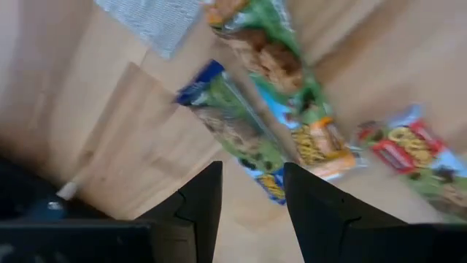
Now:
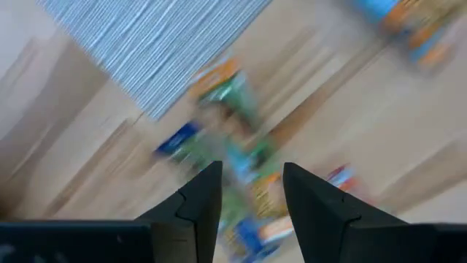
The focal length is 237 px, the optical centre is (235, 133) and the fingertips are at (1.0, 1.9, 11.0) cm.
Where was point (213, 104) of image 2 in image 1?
[239, 33]
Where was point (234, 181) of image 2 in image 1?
[273, 121]
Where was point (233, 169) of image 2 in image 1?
[271, 110]
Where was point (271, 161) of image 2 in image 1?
[319, 102]
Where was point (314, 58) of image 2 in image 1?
out of view
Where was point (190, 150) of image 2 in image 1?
[215, 96]
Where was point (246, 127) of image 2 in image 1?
[285, 62]
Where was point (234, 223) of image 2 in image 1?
[271, 172]
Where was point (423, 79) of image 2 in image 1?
out of view
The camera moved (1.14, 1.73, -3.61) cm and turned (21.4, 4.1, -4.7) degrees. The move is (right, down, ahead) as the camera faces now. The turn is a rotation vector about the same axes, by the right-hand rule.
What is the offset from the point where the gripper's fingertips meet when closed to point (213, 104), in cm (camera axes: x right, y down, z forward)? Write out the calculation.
In image 1: (239, 33)
Lens distortion: small
Without the rotation = (239, 33) rotated by (-21.4, -4.1, 4.7) degrees = (226, 127)
Parallax in y = 127 - 104 = 23 px
Pixels from centre = 127 - 133 = -6 px
Depth = (focal length × move down - pixels from centre × move ahead) / parallax = (237 × 1.73 - (-6) × (-3.61)) / 23 = (410.01 - 21.66) / 23 = 388.35 / 23 = 16.9 cm
Right of the camera = (x - centre x) × depth / focal length = (213 - 235) × 16.9 / 237 = -1.6 cm
Down from the camera = (y - centre y) × depth / focal length = (104 - 133) × 16.9 / 237 = -2.1 cm
From the fingertips = (right, down, depth) - fingertips = (-1.6, -2.1, 16.9) - (1.0, 1.9, 11.0) = (-2.6, -4.0, 5.9) cm
Is that point where the fingertips would close? no
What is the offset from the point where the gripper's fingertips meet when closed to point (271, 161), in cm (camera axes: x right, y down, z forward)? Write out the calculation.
In image 1: (319, 102)
Lens distortion: small
Without the rotation = (319, 102) rotated by (-21.4, -4.1, 4.7) degrees = (301, 198)
Parallax in y = 198 - 161 = 37 px
Pixels from centre = 198 - 133 = 65 px
Depth = (focal length × move down - pixels from centre × move ahead) / parallax = (237 × 1.73 - 65 × (-3.61)) / 37 = (410.01 - (-234.65)) / 37 = 644.66 / 37 = 17.4 cm
Right of the camera = (x - centre x) × depth / focal length = (271 - 235) × 17.4 / 237 = 2.6 cm
Down from the camera = (y - centre y) × depth / focal length = (161 - 133) × 17.4 / 237 = 2.1 cm
From the fingertips = (right, down, depth) - fingertips = (2.6, 2.1, 17.4) - (1.0, 1.9, 11.0) = (1.6, 0.2, 6.4) cm
Is that point where the fingertips would close? no
